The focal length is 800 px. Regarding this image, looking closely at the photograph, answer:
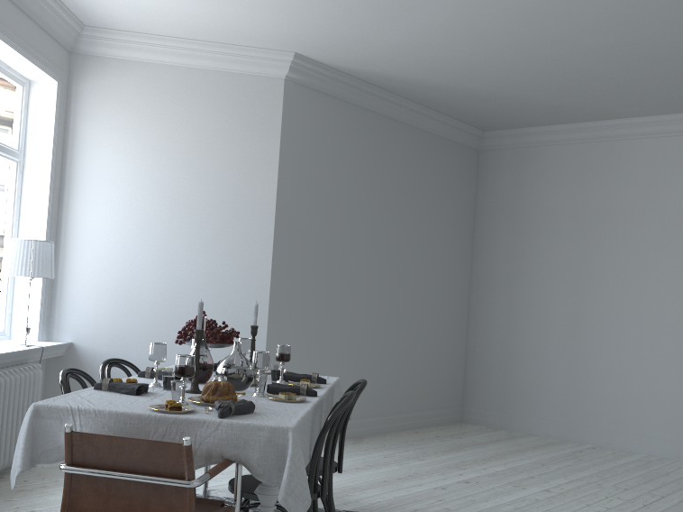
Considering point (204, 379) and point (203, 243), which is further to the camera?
point (203, 243)

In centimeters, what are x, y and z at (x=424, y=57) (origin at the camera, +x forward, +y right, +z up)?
(662, 68, 163)

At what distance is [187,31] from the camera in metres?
6.27

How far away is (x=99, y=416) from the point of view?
3.02 meters

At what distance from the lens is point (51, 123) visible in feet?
20.2

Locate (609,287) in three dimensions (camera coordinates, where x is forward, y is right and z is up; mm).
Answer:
(8396, 2759, -323)

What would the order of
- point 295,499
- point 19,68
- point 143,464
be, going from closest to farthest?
point 143,464, point 295,499, point 19,68

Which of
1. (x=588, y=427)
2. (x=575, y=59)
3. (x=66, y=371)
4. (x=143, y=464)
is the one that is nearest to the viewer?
(x=143, y=464)

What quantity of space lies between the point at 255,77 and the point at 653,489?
462cm

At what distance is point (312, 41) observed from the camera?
6.38m

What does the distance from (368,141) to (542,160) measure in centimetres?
229

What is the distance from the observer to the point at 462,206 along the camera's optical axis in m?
9.20

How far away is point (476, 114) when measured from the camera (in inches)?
335

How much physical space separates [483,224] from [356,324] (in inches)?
97.4

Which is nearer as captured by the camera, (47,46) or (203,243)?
(47,46)

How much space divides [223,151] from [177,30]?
1.03m

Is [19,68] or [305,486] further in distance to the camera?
[19,68]

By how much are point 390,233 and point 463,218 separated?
1.47 metres

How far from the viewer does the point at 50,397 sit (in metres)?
6.23

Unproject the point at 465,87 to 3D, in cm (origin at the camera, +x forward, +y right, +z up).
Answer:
(748, 114, 155)

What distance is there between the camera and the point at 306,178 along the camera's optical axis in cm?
704

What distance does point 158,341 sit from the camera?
21.2 ft

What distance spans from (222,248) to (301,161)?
106 centimetres
